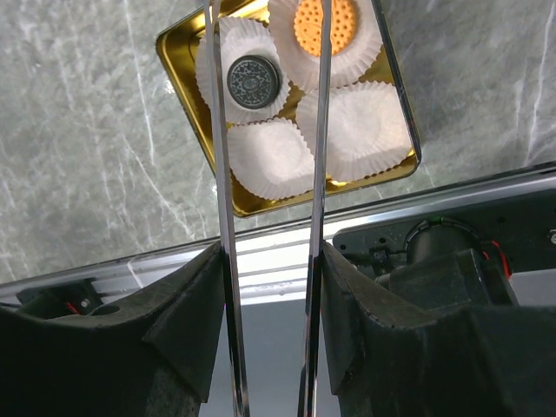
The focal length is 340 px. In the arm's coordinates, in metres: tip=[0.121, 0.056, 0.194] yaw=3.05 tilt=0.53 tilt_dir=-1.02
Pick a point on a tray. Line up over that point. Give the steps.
Tray: at (178, 41)
Spot straight below the gripper: (348, 141)
Error right in the picture ≈ -0.141 m
Error up in the picture ≈ 0.081 m
Picture right, in the arm's axes = (cos(yaw), sin(yaw)) = (cos(3.05), sin(3.05)) = (-0.996, 0.091)
Picture up, in the arm's axes = (-sin(yaw), cos(yaw)) = (-0.091, -0.996)
Move = error right × picture right + error up × picture up = -0.141 × (-0.996, 0.091) + 0.081 × (-0.091, -0.996) = (0.133, -0.094) m
Goal = tip + move = (0.121, 0.056) + (0.133, -0.094) = (0.254, -0.038) m
Length of the move = √(0.133² + (-0.094)²) = 0.163 m
Lined up before the move (within 0.02 m)? 0.163 ≥ 0.02, so no
